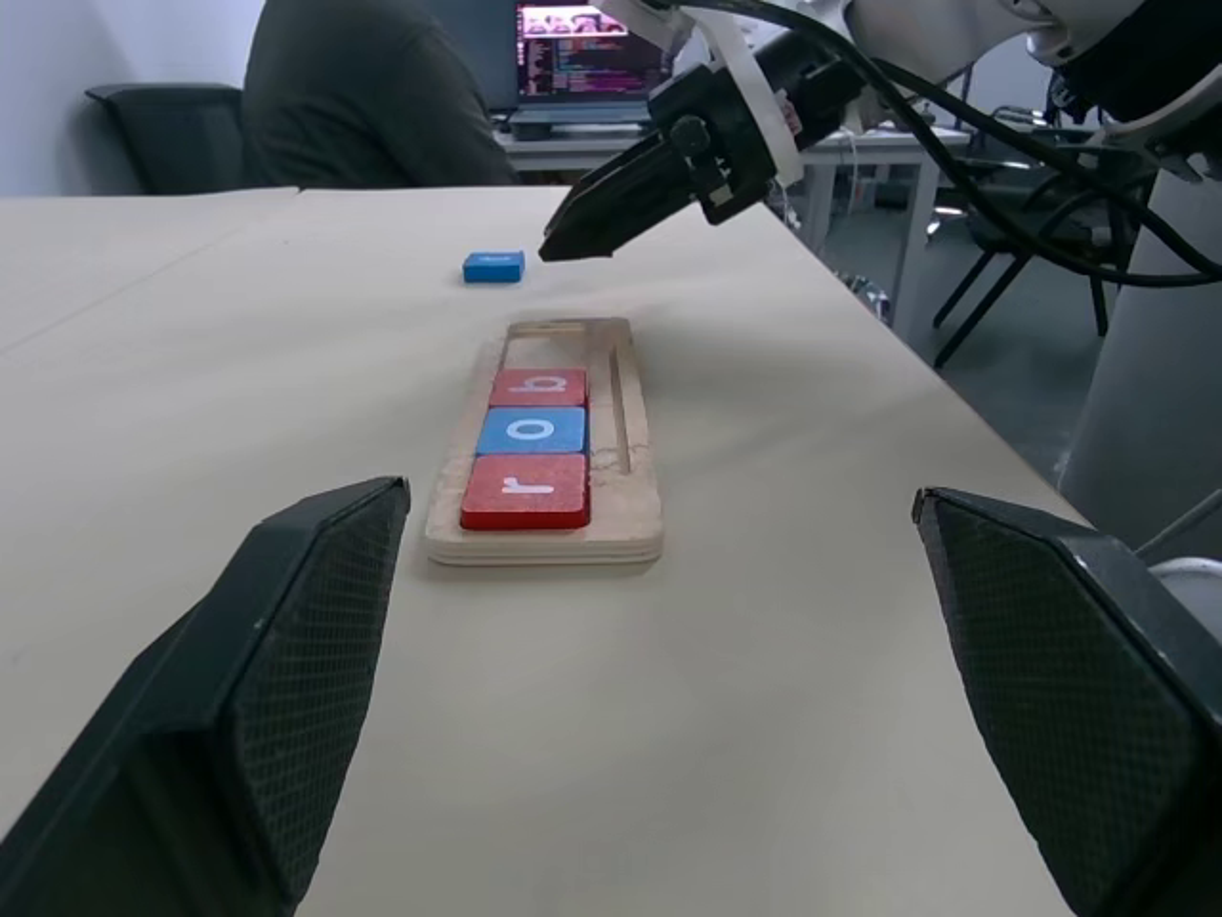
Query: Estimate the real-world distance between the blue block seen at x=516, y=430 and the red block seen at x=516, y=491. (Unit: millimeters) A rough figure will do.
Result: Roughly 35 mm
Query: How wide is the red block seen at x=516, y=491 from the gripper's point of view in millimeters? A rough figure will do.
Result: Roughly 32 mm
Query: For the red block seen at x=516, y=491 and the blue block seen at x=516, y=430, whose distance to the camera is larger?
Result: The blue block
